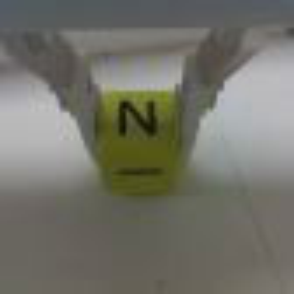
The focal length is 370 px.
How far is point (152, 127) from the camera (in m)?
0.173
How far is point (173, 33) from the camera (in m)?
0.244
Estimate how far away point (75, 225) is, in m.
0.175
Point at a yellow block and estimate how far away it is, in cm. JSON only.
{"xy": [138, 141], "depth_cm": 17.2}
